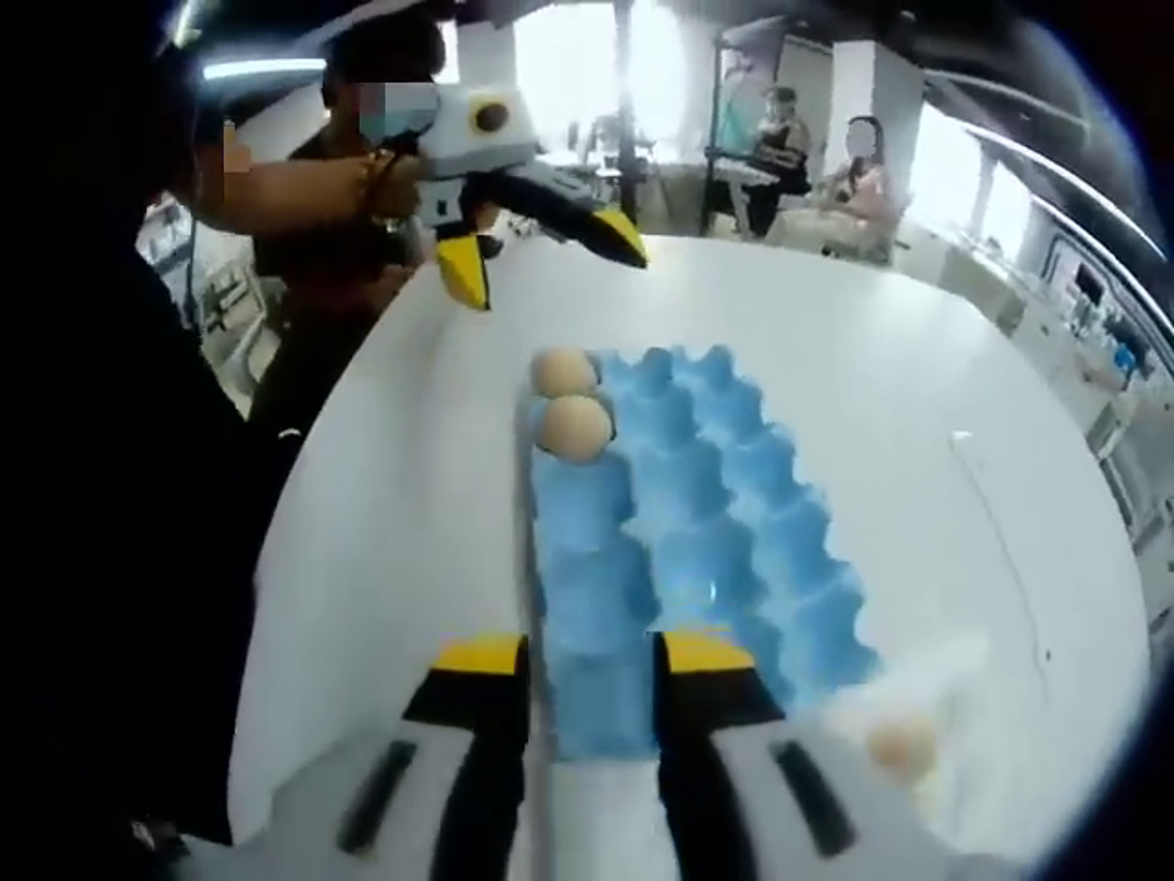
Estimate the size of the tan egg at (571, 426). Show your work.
Actual size ≈ 3.5 cm
Endpoints: (544, 417), (610, 439)
Size in the image = √((610 - 544)² + (439 - 417)²) = 70 px
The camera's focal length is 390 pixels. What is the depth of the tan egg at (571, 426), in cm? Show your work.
Distance from the camera = focal length · actual size / size in the image = 390 · 3.5 / 70 = 19.5 cm
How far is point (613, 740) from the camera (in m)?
0.112
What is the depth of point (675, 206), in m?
1.749
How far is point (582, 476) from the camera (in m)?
0.193
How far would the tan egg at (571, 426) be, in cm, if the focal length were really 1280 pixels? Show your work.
Distance from the camera = focal length · actual size / size in the image = 1280 · 3.5 / 70 = 64.0 cm
